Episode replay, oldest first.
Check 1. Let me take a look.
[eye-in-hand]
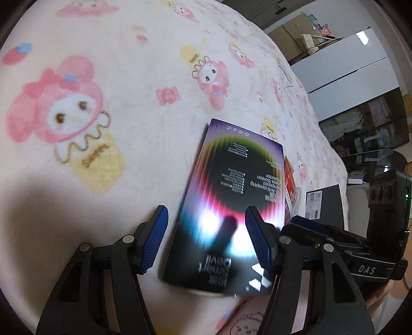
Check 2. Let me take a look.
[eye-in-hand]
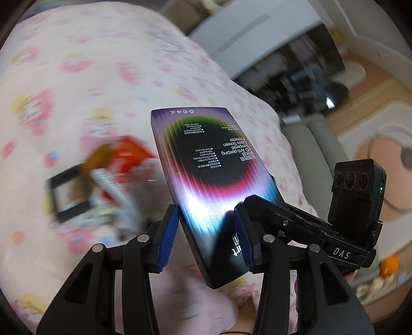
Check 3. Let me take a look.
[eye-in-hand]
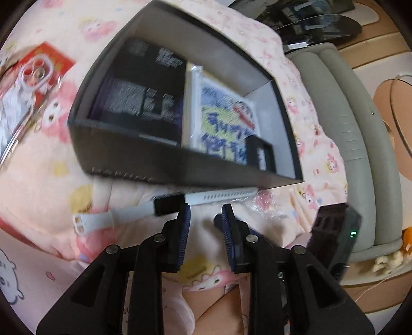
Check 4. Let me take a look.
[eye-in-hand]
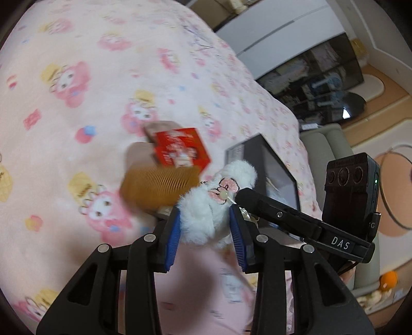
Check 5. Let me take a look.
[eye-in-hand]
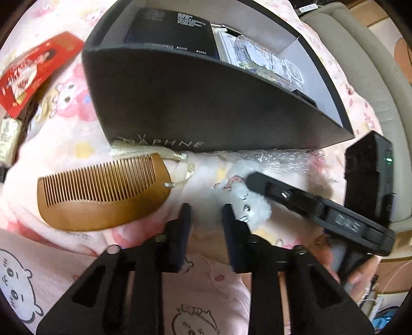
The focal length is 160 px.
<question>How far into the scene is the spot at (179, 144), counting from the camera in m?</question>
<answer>0.145</answer>
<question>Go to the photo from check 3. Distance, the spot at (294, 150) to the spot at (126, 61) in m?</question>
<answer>0.289</answer>
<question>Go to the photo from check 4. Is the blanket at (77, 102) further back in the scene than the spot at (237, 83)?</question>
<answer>no</answer>
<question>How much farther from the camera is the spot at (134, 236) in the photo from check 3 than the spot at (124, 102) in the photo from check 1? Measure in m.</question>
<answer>0.034</answer>
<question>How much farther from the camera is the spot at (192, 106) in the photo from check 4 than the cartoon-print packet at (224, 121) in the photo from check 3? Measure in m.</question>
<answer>0.131</answer>
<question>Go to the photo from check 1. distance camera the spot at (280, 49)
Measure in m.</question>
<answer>1.331</answer>
